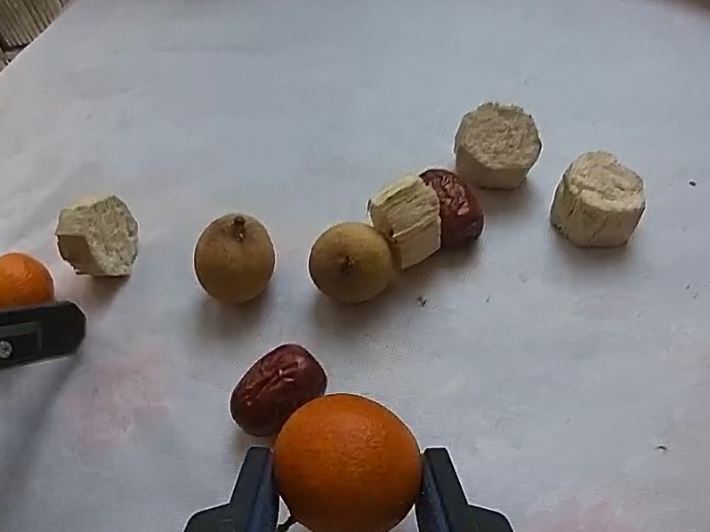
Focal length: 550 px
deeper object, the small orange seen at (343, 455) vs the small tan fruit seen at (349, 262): The small tan fruit.
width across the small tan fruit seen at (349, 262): 2.4 centimeters.
